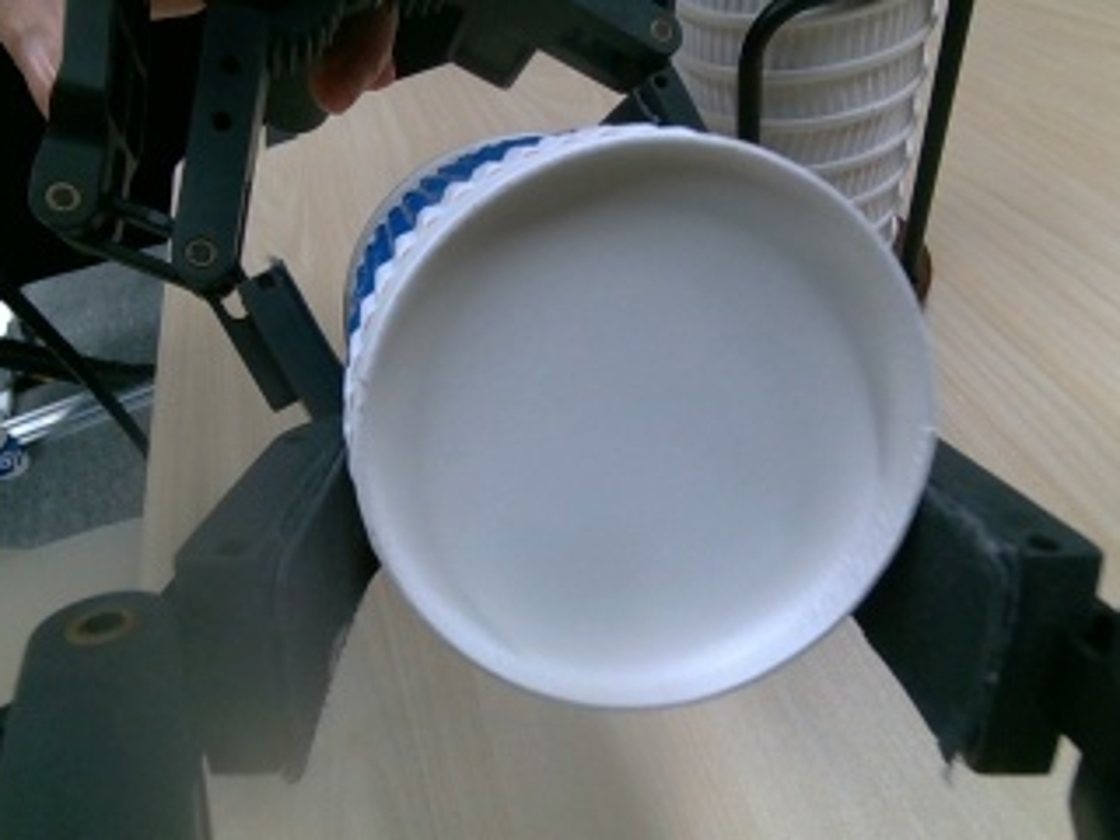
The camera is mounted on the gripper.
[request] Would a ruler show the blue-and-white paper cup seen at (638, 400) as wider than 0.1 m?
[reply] No
